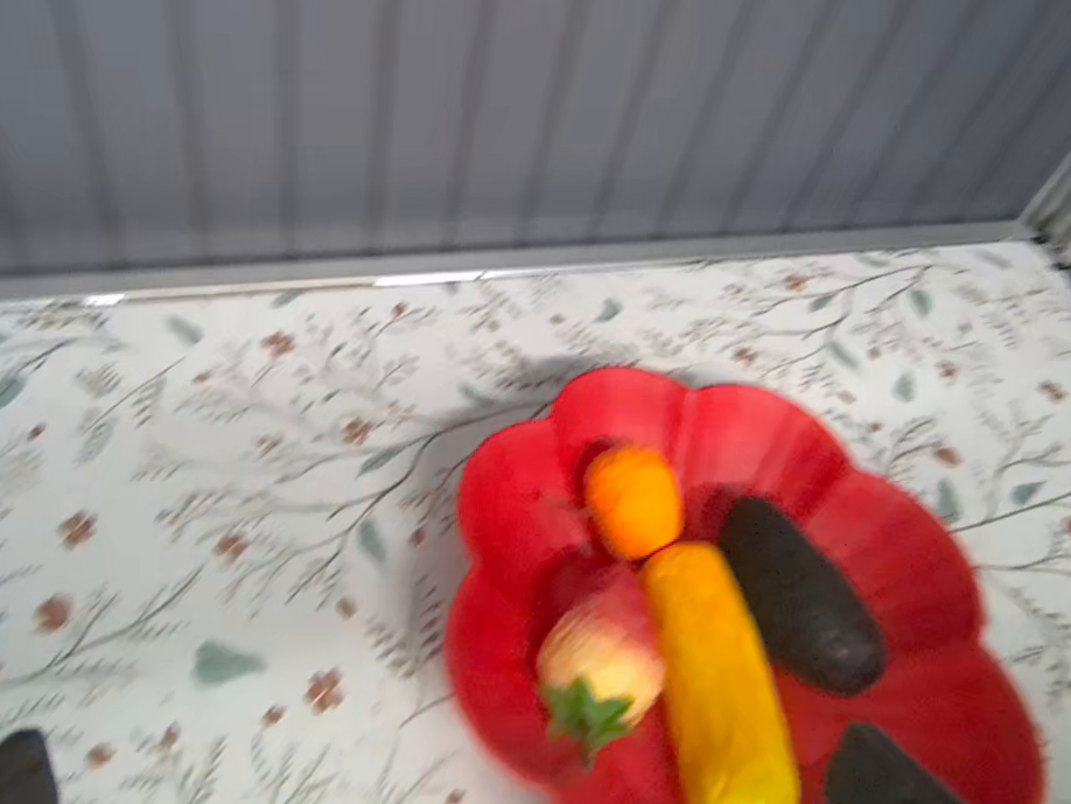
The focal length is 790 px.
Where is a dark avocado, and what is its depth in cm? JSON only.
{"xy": [803, 592], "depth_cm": 35.0}
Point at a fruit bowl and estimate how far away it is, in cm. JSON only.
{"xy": [713, 405], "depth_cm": 42.4}
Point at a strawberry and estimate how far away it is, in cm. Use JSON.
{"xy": [602, 664], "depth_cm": 31.5}
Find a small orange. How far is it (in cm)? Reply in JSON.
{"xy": [634, 501], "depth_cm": 37.3}
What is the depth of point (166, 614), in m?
0.360
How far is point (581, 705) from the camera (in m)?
0.316
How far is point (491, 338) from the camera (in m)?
0.497
